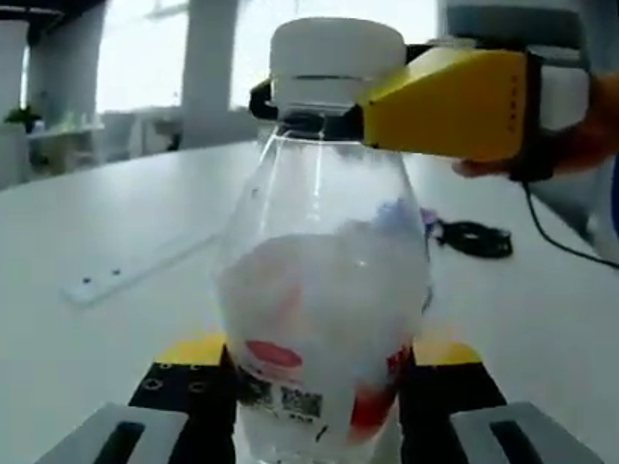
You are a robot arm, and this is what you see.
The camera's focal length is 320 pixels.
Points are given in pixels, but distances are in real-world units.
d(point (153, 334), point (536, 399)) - 11.0 inches
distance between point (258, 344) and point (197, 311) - 7.5 inches
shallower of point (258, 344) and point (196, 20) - point (258, 344)
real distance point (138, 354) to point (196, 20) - 133.0 inches
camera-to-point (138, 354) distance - 7.5 inches
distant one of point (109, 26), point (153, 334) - point (109, 26)
